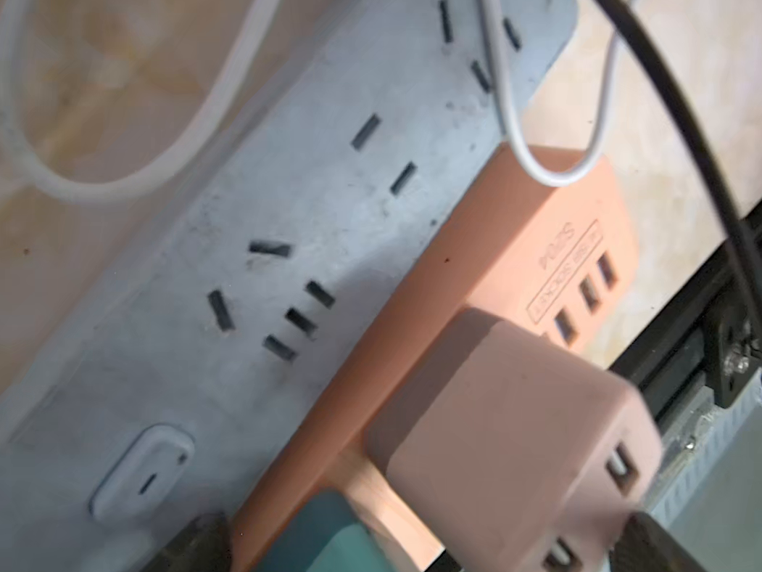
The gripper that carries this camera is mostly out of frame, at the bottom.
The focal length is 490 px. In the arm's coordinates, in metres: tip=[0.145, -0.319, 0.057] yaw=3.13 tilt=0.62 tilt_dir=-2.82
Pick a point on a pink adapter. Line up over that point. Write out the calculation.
Pink adapter: pixel (508, 454)
Where the gripper would land: (409, 548)
Gap right in the image ≈ 0.016 m
Gap up in the image ≈ 0.019 m
Image right, in the arm's axes = (cos(yaw), sin(yaw)) = (cos(3.13), sin(3.13)) = (-1.000, 0.012)
Image up, in the arm's axes = (-sin(yaw), cos(yaw)) = (-0.012, -1.000)
Move = gap right × image right + gap up × image up = 0.016 × (-1.000, 0.012) + 0.019 × (-0.012, -1.000) = (-0.016, -0.019) m
Goal = tip + move = (0.145, -0.319) + (-0.016, -0.019) = (0.129, -0.338) m
Length of the move = √((-0.016)² + (-0.019)²) = 0.025 m
Already lined up (within 0.02 m)? 0.025 ≥ 0.02, so no
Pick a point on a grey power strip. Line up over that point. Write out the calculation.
Grey power strip: pixel (312, 212)
Where the gripper would land: (409, 548)
Gap right in the image ≈ -0.008 m
Gap up in the image ≈ 0.060 m
Image right, in the arm's axes = (cos(yaw), sin(yaw)) = (cos(3.13), sin(3.13)) = (-1.000, 0.012)
Image up, in the arm's axes = (-sin(yaw), cos(yaw)) = (-0.012, -1.000)
Move = gap right × image right + gap up × image up = -0.008 × (-1.000, 0.012) + 0.060 × (-0.012, -1.000) = (0.007, -0.060) m
Goal = tip + move = (0.145, -0.319) + (0.007, -0.060) = (0.152, -0.379) m
Length of the move = √(0.007² + (-0.060)²) = 0.060 m
Already lined up (within 0.02 m)? 0.060 ≥ 0.02, so no
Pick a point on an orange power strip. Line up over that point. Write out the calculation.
Orange power strip: pixel (531, 229)
Where the gripper would land: (409, 548)
Gap right in the image ≈ 0.050 m
Gap up in the image ≈ 0.051 m
Image right, in the arm's axes = (cos(yaw), sin(yaw)) = (cos(3.13), sin(3.13)) = (-1.000, 0.012)
Image up, in the arm's axes = (-sin(yaw), cos(yaw)) = (-0.012, -1.000)
Move = gap right × image right + gap up × image up = 0.050 × (-1.000, 0.012) + 0.051 × (-0.012, -1.000) = (-0.051, -0.050) m
Goal = tip + move = (0.145, -0.319) + (-0.051, -0.050) = (0.094, -0.369) m
Length of the move = √((-0.051)² + (-0.050)²) = 0.071 m
Already lined up (within 0.02 m)? 0.071 ≥ 0.02, so no
